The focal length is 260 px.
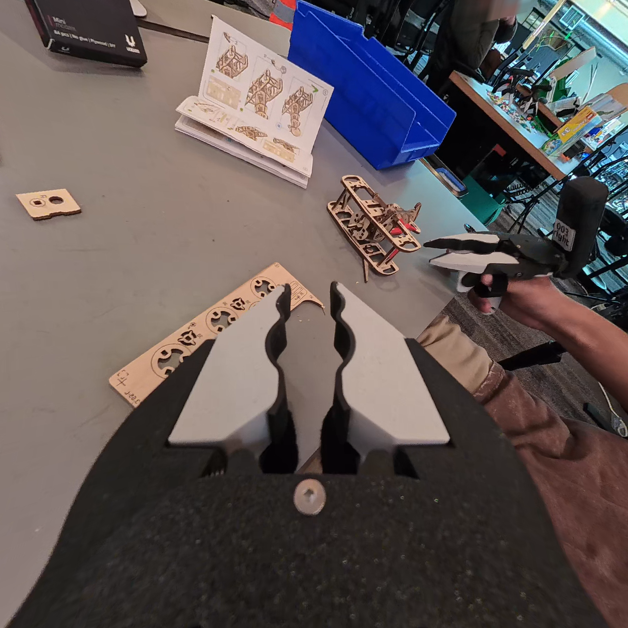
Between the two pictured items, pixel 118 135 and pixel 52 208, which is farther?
pixel 118 135

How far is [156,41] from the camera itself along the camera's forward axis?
37.6 cm

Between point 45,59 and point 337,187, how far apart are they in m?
0.34

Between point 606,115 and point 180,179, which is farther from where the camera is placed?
point 606,115

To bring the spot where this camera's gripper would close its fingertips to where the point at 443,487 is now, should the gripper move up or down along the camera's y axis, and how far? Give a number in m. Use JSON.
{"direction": "down", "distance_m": 0.050}

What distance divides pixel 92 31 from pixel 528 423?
2.137 ft

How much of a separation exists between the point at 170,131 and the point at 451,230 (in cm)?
46.7

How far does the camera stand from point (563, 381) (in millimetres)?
1666

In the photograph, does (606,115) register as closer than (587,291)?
Yes

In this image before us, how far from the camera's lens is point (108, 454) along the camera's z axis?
2.37 inches

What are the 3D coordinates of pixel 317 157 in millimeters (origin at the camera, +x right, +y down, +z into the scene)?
(5, -246, 413)

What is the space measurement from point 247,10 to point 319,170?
3248mm

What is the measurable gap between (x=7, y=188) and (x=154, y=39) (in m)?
0.35

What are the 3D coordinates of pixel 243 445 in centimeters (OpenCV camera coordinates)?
(-1.7, 3.2, 6.5)

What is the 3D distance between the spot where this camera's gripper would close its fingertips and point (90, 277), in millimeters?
163

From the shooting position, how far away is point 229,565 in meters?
0.04

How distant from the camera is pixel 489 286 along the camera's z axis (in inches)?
13.65

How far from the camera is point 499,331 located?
162.7 centimetres

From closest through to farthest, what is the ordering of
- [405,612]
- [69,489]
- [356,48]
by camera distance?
[405,612]
[69,489]
[356,48]

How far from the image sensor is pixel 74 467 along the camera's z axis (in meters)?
0.14

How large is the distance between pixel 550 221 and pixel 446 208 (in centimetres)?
402.5

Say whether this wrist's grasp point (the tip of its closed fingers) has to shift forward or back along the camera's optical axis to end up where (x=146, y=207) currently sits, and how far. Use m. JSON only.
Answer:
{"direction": "forward", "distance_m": 0.083}

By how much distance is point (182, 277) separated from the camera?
21.7cm

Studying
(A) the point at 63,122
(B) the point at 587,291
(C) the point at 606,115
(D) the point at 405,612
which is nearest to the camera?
(D) the point at 405,612

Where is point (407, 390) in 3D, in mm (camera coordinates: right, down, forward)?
(27, 22, 76)

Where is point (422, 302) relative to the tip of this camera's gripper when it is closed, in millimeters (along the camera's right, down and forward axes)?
(141, -1, 190)

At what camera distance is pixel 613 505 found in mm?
228
